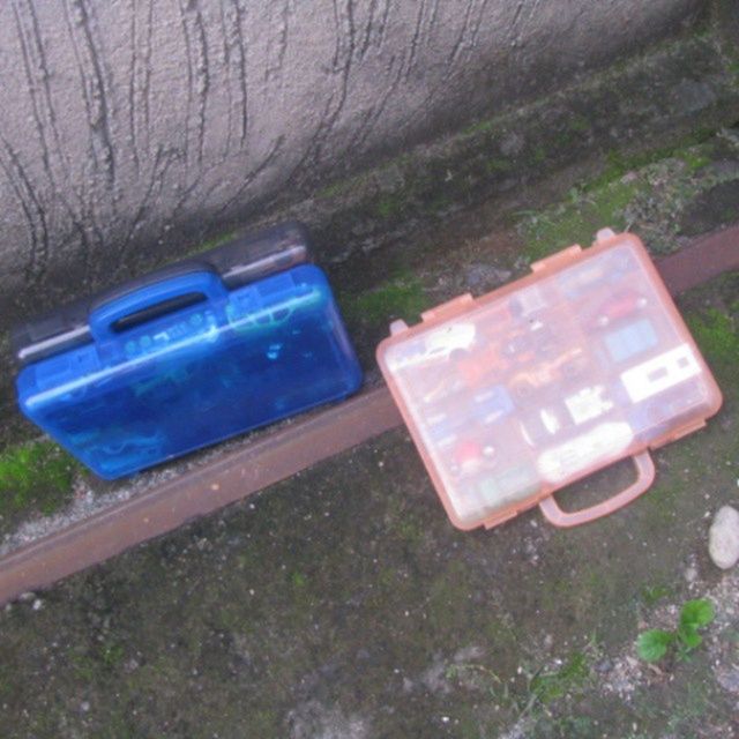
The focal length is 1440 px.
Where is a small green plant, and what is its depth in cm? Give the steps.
Position in the image: (679, 635)
Edge pixels: (640, 657), (713, 609)
Size in pixels = sqrt((713 - 640)^2 + (657 - 609)^2) = 87 px
Real size ≈ 6.4 cm
Depth = focal length * real size / size in pixels = 1440 * 6.4 / 87 = 105.9 cm
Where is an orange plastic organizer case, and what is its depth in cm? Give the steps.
Position in the image: (549, 383)
Edge pixels: (415, 439), (685, 326)
Size in pixels = sqrt((685 - 415)^2 + (439 - 326)^2) = 293 px
Real size ≈ 22.6 cm
Depth = focal length * real size / size in pixels = 1440 * 22.6 / 293 = 111.1 cm
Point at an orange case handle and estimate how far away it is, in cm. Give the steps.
Position in the image: (605, 505)
Edge pixels: (550, 522), (654, 472)
Size in pixels = sqrt((654 - 550)^2 + (522 - 472)^2) = 115 px
Real size ≈ 8.7 cm
Depth = focal length * real size / size in pixels = 1440 * 8.7 / 115 = 108.9 cm
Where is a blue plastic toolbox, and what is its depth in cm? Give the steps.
Position in the image: (188, 355)
Edge pixels: (22, 407), (337, 310)
Size in pixels = sqrt((337 - 22)^2 + (407 - 310)^2) = 330 px
Real size ≈ 24.5 cm
Depth = focal length * real size / size in pixels = 1440 * 24.5 / 330 = 106.9 cm
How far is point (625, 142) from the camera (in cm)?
119.4
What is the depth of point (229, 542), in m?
1.115
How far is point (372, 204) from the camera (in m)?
1.157
